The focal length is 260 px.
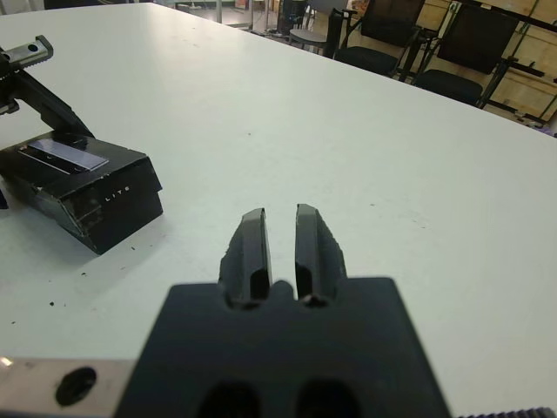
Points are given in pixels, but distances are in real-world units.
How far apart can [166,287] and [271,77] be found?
0.402 m

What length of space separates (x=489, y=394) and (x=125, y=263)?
0.721 feet

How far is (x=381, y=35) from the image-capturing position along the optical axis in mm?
2101

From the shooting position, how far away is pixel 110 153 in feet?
0.533

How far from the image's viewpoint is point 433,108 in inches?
17.27

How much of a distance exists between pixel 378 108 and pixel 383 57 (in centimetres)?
205.3

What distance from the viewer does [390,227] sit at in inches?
8.47

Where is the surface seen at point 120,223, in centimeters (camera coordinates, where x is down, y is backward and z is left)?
(0.0, -16.2, 10.5)

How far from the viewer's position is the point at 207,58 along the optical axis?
451 mm

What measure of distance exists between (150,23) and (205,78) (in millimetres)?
355

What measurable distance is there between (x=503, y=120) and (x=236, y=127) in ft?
1.543

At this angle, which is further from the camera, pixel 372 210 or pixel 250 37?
pixel 250 37

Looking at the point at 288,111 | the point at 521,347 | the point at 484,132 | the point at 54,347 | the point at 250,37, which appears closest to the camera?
the point at 54,347

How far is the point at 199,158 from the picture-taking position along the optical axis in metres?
0.246

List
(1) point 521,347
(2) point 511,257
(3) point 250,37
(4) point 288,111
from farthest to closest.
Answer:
(3) point 250,37
(4) point 288,111
(2) point 511,257
(1) point 521,347

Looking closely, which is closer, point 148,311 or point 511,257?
point 148,311

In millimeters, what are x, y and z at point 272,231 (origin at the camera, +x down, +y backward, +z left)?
(6, -194, 11)

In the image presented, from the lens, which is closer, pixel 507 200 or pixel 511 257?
pixel 511 257

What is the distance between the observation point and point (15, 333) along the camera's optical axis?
12.2 centimetres

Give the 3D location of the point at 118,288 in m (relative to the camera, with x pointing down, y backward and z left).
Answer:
(0.037, -0.147, 0.096)

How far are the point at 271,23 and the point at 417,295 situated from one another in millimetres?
4668

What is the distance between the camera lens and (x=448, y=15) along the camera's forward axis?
77.89 inches

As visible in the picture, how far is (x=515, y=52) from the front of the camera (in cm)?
182.1
